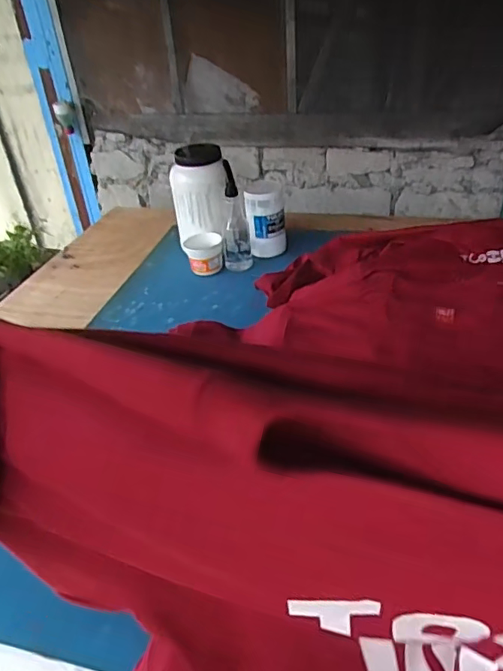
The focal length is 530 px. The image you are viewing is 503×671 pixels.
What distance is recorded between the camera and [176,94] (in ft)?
5.49

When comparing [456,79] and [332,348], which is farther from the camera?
[456,79]

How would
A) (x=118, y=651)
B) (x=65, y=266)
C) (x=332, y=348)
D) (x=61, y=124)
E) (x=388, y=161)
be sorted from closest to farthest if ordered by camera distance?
1. (x=118, y=651)
2. (x=332, y=348)
3. (x=65, y=266)
4. (x=388, y=161)
5. (x=61, y=124)

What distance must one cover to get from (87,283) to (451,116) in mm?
1139

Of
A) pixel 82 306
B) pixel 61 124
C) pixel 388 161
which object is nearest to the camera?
pixel 82 306

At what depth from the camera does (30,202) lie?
2.11 meters

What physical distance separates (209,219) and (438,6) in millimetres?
843

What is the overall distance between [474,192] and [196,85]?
35.51 inches

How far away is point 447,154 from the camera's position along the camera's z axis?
1528 millimetres

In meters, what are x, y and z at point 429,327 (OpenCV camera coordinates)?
(0.246, -0.011, 0.731)

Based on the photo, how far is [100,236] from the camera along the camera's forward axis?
1550mm

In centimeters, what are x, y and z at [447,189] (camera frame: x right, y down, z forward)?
(58.4, -43.6, 157.9)

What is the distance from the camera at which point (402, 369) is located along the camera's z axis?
72.4cm

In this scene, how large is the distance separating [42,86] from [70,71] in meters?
0.13

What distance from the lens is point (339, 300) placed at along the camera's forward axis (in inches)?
31.27

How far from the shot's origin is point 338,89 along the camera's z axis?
1549 millimetres

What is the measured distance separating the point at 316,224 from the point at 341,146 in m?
0.24

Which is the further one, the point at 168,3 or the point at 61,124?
the point at 61,124

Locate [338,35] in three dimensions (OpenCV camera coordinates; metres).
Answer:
(0.242, -0.831, 1.464)

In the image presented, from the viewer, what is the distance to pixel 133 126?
5.617 feet

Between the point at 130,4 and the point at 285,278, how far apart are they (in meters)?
1.04

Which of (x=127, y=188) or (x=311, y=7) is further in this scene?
(x=127, y=188)

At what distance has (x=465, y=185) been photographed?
1.56 meters
